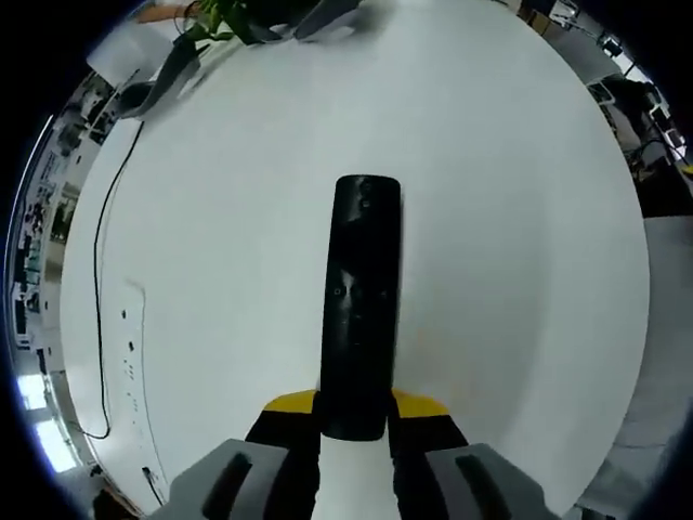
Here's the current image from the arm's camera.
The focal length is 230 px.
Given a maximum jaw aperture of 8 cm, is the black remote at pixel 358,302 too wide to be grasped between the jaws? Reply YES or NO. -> NO
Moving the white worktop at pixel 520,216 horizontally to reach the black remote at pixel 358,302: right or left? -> Left
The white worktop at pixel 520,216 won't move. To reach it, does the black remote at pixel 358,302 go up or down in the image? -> Up
